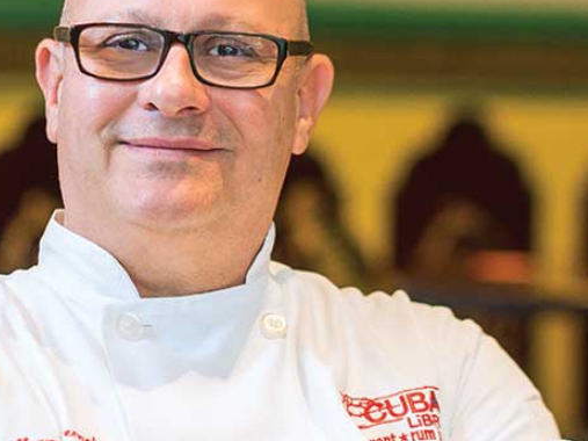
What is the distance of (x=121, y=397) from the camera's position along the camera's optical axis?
1449 mm

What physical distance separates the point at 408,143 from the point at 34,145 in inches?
51.1

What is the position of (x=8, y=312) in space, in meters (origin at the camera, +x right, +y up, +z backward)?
(-0.23, -0.08, -1.49)

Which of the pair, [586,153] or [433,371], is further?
[586,153]

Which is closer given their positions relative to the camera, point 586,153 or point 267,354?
point 267,354

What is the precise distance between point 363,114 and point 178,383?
4.71 m

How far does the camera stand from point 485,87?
6266mm

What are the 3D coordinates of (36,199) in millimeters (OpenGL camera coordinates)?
(-699, 60, -4938)

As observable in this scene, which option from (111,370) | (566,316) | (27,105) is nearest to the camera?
(111,370)

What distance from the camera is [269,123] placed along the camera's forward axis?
59.9 inches

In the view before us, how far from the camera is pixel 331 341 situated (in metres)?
1.59

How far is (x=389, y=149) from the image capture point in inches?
243

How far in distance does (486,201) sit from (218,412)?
4773mm

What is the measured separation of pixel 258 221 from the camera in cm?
154

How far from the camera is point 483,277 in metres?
4.53

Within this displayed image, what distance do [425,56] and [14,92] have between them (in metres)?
1.39

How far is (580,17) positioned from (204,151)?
4993 millimetres

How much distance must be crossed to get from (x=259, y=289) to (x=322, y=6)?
180 inches

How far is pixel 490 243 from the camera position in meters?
5.30

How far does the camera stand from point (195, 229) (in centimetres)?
150

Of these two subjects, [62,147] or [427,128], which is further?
[427,128]

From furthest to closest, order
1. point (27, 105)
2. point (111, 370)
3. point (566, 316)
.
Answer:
point (27, 105) → point (566, 316) → point (111, 370)

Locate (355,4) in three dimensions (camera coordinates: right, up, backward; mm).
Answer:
(201, 714, -6114)
